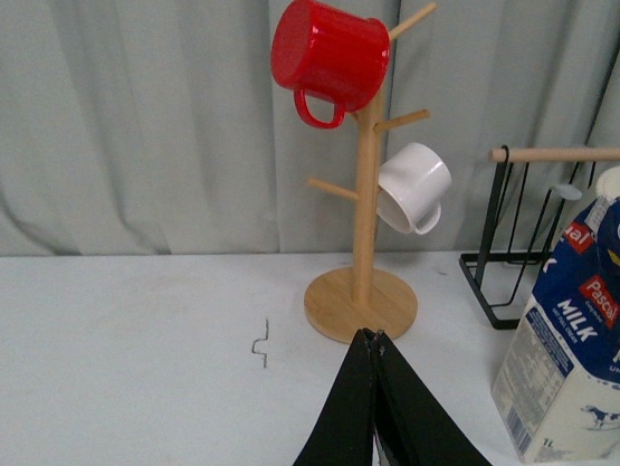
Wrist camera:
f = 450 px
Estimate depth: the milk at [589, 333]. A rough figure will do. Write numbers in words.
Eleven inches
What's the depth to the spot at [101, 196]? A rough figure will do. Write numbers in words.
Twenty-one inches
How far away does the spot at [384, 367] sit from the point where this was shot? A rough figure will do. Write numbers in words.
Three inches
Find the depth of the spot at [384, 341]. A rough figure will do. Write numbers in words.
Four inches
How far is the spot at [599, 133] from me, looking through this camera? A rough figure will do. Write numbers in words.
Twenty inches
